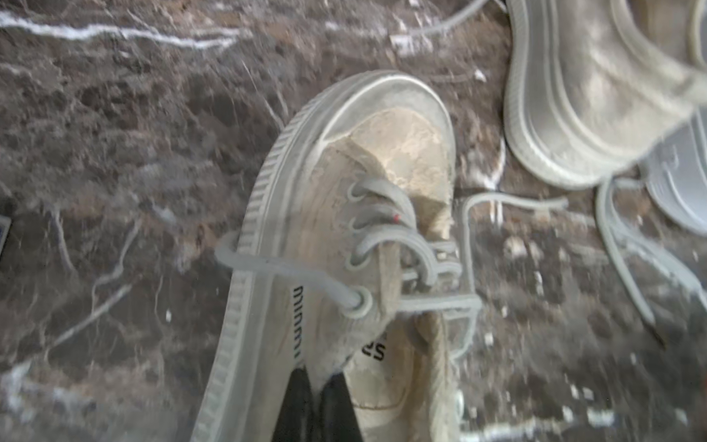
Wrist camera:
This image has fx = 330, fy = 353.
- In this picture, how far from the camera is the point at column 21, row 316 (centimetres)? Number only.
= 15.1
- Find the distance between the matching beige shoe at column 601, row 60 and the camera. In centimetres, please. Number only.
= 20.1
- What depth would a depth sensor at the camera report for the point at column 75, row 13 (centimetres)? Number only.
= 18.4
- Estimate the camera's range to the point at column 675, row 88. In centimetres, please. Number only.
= 18.7
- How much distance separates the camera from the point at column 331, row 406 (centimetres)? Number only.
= 8.0
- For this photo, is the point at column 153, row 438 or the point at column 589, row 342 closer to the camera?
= point at column 153, row 438
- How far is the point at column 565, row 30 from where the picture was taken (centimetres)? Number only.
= 22.0
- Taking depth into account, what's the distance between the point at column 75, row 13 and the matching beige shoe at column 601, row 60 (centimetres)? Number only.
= 32.0
